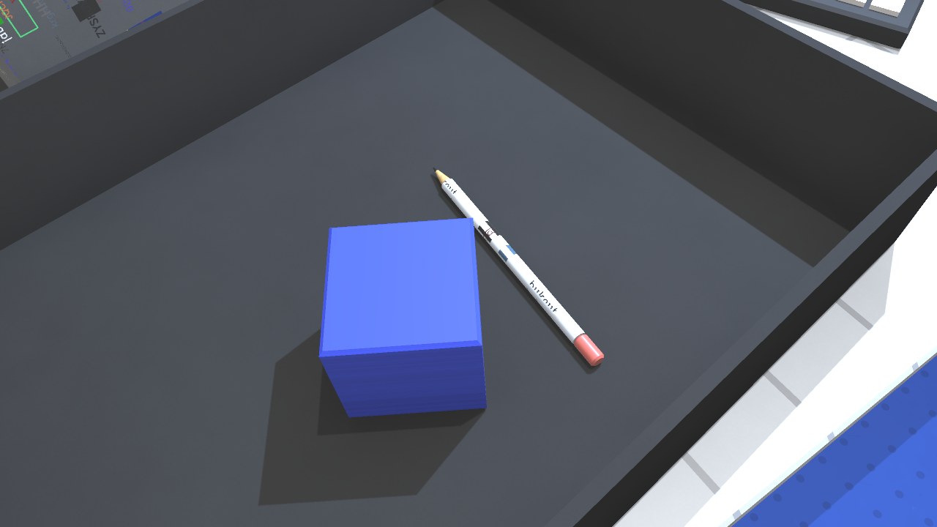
Q: What is the depth value of the spot at pixel (295, 502)? Measure in mm. Tell me briefly.
A: 272 mm.
Q: Which is closer: the cube near (403, 318), the pen near (523, 272)? Tell me briefly.
A: The cube, I think.
Q: How far from the cube near (403, 318) is the pen near (523, 272)? Measure in mm. Tell me briefly.
A: Approximately 86 mm.
